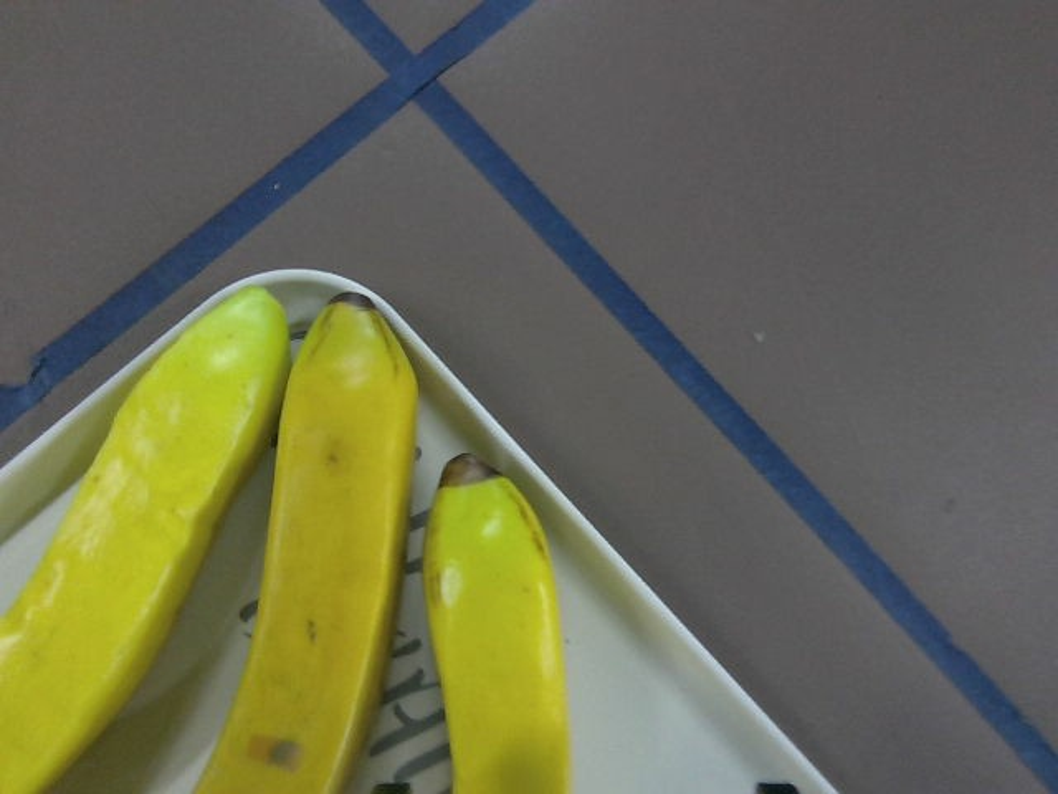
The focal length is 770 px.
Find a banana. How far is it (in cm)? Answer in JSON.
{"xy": [83, 632], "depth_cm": 18.2}
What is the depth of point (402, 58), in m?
0.239
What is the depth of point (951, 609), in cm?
24.2
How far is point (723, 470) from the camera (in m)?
0.237
